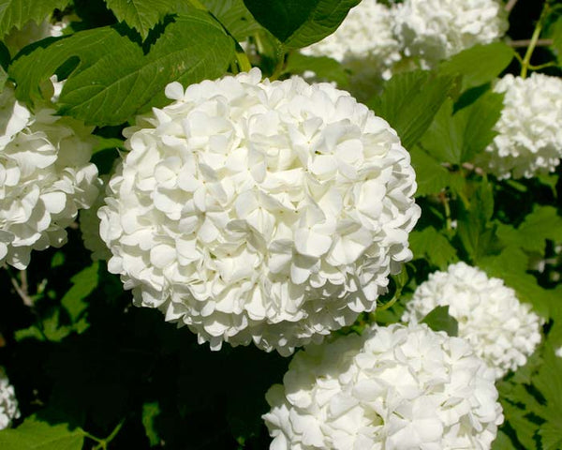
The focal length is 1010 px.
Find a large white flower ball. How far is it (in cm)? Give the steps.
Position in the image: (261, 209)
Opposite edges: (101, 220), (413, 201)
Apparent size = sqrt((413 - 101)**2 + (220 - 201)**2) = 313 px
True size ~ 8.1 cm
Depth = focal length * true size / apparent size = 1010 * 8.1 / 313 = 26.1 cm
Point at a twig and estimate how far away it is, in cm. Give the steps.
Position in the image: (528, 42)
Opposite edges: (510, 44), (553, 41)
Apparent size = sqrt((553 - 510)**2 + (44 - 41)**2) = 43 px
True size ~ 1.9 cm
Depth = focal length * true size / apparent size = 1010 * 1.9 / 43 = 44.6 cm
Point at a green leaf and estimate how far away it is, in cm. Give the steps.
Position in the image: (125, 67)
Opposite edges: (17, 90), (232, 47)
Apparent size = sqrt((232 - 17)**2 + (90 - 47)**2) = 219 px
True size ~ 5.8 cm
Depth = focal length * true size / apparent size = 1010 * 5.8 / 219 = 26.7 cm
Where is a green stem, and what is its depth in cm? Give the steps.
Position in the image: (533, 42)
Opposite edges: (521, 77), (547, 4)
Apparent size = sqrt((547 - 521)**2 + (77 - 4)**2) = 77 px
True size ~ 3.4 cm
Depth = focal length * true size / apparent size = 1010 * 3.4 / 77 = 44.6 cm
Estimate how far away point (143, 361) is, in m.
0.369
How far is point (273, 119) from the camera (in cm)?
25.8
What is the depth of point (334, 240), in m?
0.257
